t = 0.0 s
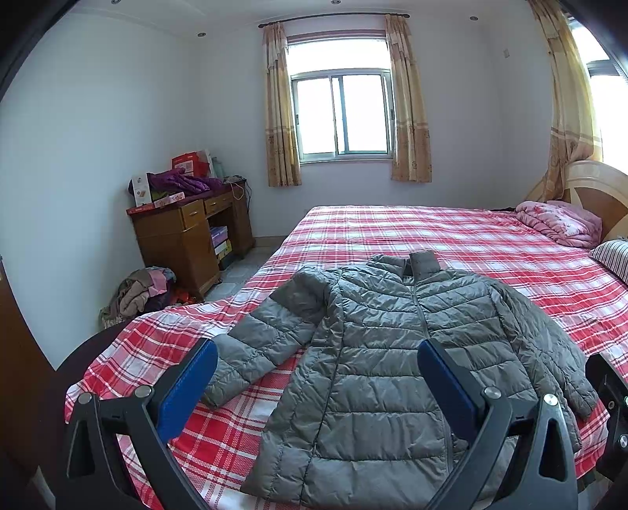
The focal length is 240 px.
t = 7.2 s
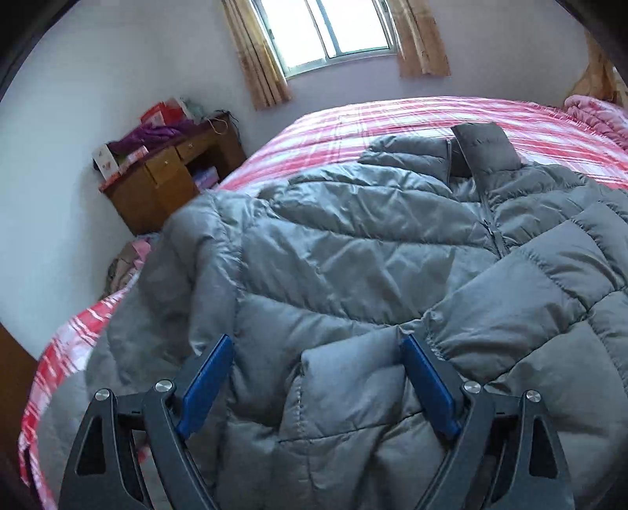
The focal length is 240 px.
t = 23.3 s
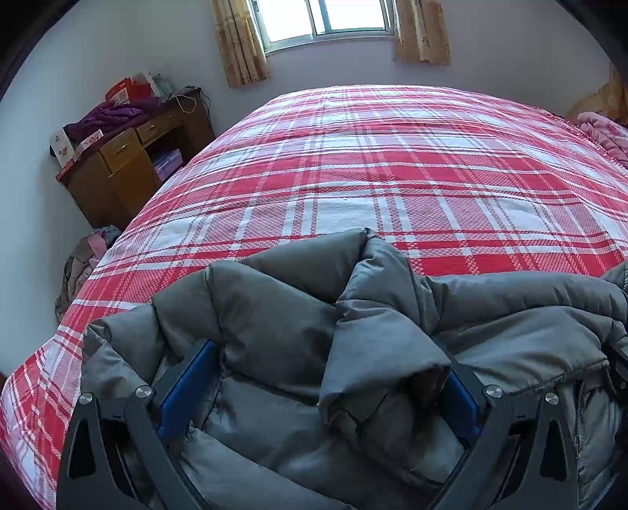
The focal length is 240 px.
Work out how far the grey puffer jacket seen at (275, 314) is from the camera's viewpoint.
around 0.09 metres
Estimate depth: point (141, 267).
around 0.18 metres
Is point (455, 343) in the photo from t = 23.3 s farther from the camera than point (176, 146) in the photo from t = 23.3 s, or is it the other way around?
point (176, 146) in the photo from t = 23.3 s
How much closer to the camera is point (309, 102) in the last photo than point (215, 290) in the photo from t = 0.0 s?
1.31 metres
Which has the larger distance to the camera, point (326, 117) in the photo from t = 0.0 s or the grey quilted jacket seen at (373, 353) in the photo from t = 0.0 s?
point (326, 117) in the photo from t = 0.0 s
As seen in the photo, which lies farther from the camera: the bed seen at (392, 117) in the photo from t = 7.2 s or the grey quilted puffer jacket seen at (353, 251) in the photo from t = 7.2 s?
the bed
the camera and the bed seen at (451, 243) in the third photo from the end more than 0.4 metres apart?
yes
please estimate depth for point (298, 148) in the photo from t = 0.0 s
around 2.32 metres
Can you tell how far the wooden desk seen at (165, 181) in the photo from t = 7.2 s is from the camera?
around 1.21 metres
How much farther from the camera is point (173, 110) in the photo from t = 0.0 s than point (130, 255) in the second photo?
0.55 metres
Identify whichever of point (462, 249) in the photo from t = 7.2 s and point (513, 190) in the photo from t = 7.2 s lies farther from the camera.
point (513, 190) in the photo from t = 7.2 s
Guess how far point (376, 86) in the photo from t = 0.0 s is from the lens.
around 1.90 metres
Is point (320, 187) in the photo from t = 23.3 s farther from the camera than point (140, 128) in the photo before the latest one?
no
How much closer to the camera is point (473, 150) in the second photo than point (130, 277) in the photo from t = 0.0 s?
1.22 metres
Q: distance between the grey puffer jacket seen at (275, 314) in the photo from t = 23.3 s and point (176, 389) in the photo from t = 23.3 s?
around 0.05 metres
